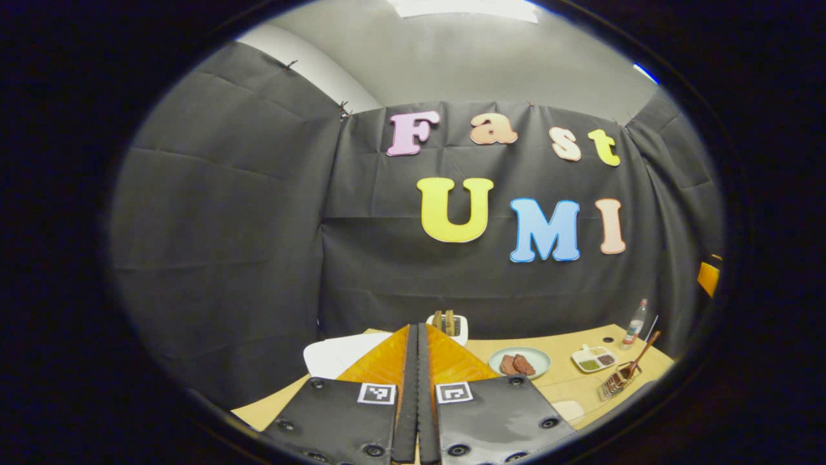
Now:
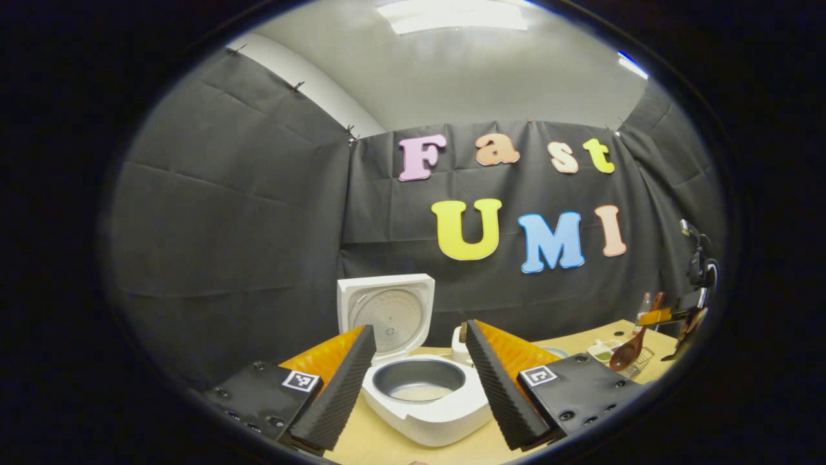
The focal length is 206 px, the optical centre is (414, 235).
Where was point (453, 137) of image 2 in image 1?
[447, 114]
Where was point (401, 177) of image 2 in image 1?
[389, 151]
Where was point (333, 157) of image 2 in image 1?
[322, 132]
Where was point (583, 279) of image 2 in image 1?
[576, 275]
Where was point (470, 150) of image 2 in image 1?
[464, 128]
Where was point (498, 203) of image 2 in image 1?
[490, 183]
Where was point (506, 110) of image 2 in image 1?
[508, 94]
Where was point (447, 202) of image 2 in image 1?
[434, 179]
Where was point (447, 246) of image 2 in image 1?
[431, 225]
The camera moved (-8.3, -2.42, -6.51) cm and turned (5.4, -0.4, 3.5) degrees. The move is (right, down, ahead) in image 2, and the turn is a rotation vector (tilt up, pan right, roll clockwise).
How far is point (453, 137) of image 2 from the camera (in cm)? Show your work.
Match in image 1: (447, 114)
Lens distortion: too large to triangulate
Estimated depth ≈ 117.0 cm
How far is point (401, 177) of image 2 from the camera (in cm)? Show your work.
Match in image 1: (389, 151)
Lens distortion: too large to triangulate
Estimated depth ≈ 120.1 cm
